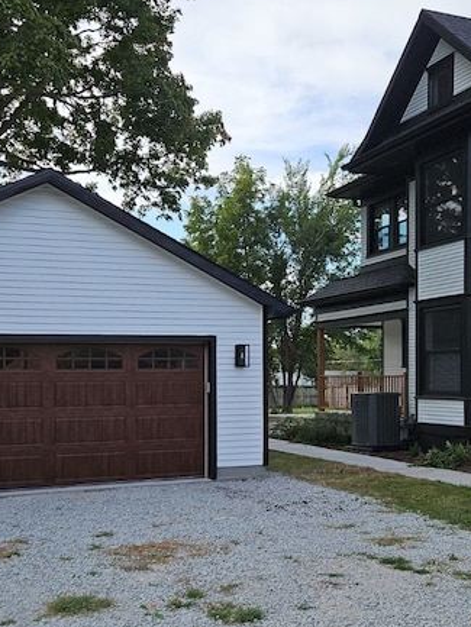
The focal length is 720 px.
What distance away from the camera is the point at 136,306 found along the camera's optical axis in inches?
423

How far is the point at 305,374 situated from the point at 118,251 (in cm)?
2137

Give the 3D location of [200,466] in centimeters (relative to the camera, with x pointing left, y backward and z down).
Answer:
(54, -1102, 241)

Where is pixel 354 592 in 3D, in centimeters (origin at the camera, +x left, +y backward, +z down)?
(-87, -502, 204)

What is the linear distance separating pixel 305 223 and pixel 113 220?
18179 millimetres

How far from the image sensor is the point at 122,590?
5.17 metres

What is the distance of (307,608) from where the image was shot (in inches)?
183

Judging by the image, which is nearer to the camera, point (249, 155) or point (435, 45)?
point (435, 45)

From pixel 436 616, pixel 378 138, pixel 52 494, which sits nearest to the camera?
pixel 436 616

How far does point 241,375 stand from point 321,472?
2.02m

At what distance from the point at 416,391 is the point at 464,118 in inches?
196

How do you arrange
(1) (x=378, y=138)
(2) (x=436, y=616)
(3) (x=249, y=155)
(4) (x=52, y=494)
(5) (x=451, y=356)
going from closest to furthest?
1. (2) (x=436, y=616)
2. (4) (x=52, y=494)
3. (5) (x=451, y=356)
4. (1) (x=378, y=138)
5. (3) (x=249, y=155)

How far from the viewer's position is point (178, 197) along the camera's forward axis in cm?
1796

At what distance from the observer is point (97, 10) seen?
50.2 feet

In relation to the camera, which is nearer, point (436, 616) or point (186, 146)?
point (436, 616)

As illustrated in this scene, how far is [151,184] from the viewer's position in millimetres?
17462

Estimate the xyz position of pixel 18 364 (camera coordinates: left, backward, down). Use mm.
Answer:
(3043, -10121, 733)

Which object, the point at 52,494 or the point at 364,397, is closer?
the point at 52,494

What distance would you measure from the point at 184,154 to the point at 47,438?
8.58 metres

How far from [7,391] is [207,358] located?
2.98 m

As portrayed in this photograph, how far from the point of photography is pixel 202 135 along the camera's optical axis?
1625 centimetres

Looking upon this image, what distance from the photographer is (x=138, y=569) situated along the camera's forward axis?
576 centimetres

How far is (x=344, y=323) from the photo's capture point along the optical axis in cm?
1706
